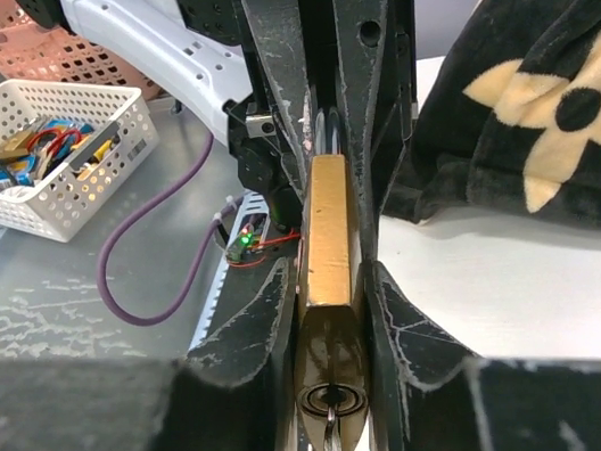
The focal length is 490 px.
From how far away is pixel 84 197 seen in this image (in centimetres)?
60.9

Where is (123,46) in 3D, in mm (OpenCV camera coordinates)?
(-153, -157, 438)

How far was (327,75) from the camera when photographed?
0.569 feet

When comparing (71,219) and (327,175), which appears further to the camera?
(71,219)

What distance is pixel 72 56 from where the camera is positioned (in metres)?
0.741

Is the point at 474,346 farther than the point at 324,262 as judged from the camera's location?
Yes

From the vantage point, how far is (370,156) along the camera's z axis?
0.168m

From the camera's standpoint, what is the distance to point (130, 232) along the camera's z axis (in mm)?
588

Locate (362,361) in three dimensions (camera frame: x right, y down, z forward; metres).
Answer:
(0.013, 0.028, 0.100)

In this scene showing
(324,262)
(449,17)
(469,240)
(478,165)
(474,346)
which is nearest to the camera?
(324,262)

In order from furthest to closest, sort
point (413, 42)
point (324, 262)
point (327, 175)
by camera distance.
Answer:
point (413, 42), point (327, 175), point (324, 262)

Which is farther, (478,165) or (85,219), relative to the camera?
(85,219)

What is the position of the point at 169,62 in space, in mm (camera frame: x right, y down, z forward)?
(-109, -136, 416)

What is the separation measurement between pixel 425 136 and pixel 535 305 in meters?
0.177

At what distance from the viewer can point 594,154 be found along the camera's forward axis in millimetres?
341

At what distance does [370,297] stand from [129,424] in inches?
3.18

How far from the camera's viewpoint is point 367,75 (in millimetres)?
165

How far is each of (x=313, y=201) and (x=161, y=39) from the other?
0.360 m

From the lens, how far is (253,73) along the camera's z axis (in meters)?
0.210

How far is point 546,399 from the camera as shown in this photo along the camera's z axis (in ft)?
0.104

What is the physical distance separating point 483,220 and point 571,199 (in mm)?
84

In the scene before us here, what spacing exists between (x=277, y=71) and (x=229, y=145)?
0.867 ft

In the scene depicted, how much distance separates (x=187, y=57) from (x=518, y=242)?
0.321m
